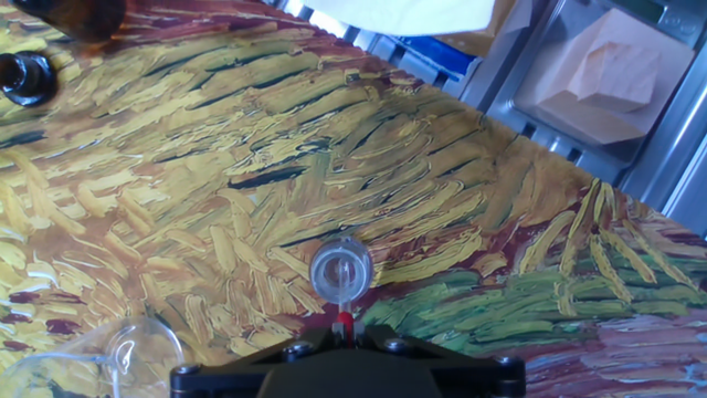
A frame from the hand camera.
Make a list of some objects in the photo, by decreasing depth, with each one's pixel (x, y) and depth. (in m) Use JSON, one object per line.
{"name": "amber glass bottle", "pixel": [28, 79], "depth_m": 0.387}
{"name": "wooden block", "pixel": [555, 88], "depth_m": 0.341}
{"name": "small clear glass vial", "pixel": [341, 271], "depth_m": 0.334}
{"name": "wooden block", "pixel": [615, 76], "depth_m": 0.284}

